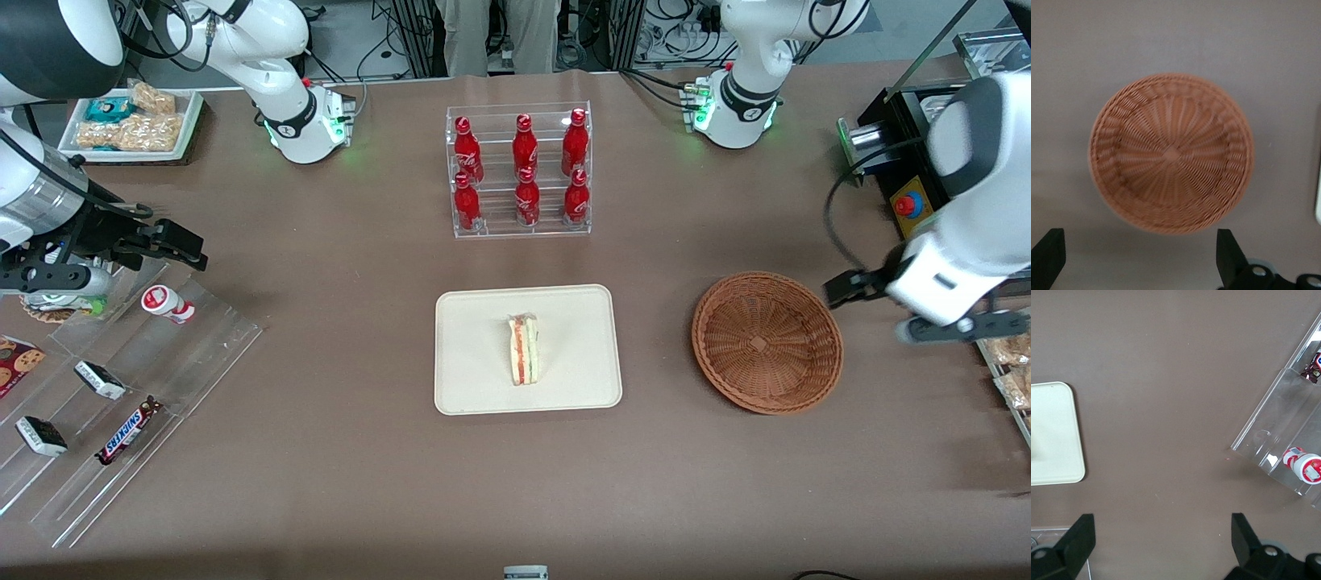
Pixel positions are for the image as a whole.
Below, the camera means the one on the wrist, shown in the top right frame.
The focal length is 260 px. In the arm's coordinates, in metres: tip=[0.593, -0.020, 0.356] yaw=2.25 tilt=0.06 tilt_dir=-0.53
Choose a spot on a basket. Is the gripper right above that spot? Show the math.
Basket: pixel (1170, 153)
Going straight down, the gripper lands at: (1165, 143)
Gap right in the image ≈ 0.011 m
Gap up in the image ≈ -0.019 m
Image right, in the arm's axes = (cos(yaw), sin(yaw)) = (cos(2.25), sin(2.25)) = (-0.628, 0.778)
Image up, in the arm's axes = (-sin(yaw), cos(yaw)) = (-0.778, -0.628)
Move = gap right × image right + gap up × image up = 0.011 × (-0.628, 0.778) + (-0.019) × (-0.778, -0.628) = (0.008, 0.020) m
New position = tip + move = (0.593, -0.020) + (0.008, 0.020) = (0.601, 0.000) m
Distance to move = √(0.008² + 0.020²) = 0.022 m
Lined up (within 0.02 m)? 0.022 ≥ 0.02, so no
